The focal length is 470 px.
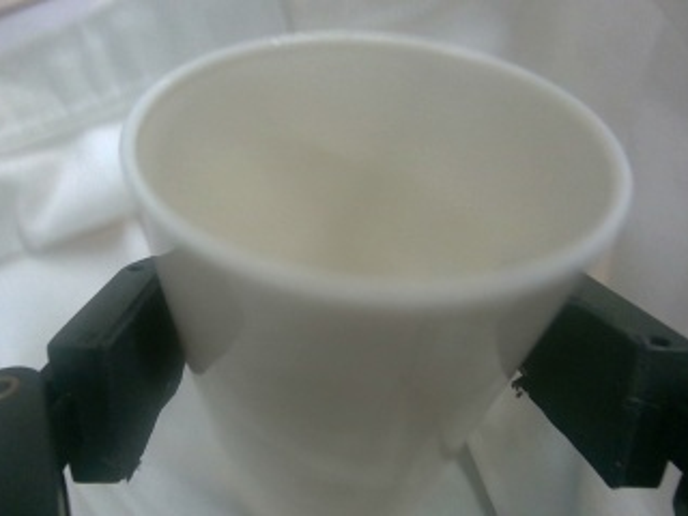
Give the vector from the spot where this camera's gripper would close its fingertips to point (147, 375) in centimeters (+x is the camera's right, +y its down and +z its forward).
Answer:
(-3.0, 1.2, -4.1)

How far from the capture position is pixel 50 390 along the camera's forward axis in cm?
5.9

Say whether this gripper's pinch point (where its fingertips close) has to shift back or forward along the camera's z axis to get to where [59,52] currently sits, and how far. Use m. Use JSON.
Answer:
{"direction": "forward", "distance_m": 0.027}

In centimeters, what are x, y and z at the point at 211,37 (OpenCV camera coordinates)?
(-3.8, -6.4, 13.1)

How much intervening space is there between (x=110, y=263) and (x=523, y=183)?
135mm

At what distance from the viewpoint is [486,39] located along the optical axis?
125 mm

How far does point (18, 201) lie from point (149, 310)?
108 mm

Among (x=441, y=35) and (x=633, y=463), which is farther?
(x=441, y=35)

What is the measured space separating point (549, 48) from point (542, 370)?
3.33 inches

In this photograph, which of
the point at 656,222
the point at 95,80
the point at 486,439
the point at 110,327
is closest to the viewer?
the point at 110,327

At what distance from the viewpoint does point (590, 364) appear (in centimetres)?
7.3

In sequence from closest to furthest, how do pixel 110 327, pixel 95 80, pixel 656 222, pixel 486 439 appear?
pixel 110 327 → pixel 656 222 → pixel 486 439 → pixel 95 80

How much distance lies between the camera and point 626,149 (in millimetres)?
99

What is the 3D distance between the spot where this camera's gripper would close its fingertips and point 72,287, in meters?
0.102

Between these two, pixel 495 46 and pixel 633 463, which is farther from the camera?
pixel 495 46

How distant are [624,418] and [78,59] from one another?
0.546ft

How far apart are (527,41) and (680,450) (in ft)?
0.328

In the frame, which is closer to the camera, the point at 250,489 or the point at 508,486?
the point at 250,489

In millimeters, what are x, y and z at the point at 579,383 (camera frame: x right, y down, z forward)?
(36, 20, 76)

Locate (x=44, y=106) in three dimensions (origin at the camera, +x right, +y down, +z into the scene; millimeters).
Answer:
(-99, -50, 145)

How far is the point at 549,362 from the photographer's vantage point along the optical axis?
0.270 feet

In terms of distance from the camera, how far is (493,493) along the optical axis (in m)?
0.125

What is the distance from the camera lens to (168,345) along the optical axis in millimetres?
79

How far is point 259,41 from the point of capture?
113 millimetres

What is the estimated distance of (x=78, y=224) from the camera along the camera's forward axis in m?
0.154

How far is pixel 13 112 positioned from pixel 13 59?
0.055 feet

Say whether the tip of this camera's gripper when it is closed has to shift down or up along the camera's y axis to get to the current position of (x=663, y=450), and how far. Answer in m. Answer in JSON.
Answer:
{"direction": "down", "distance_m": 0.020}
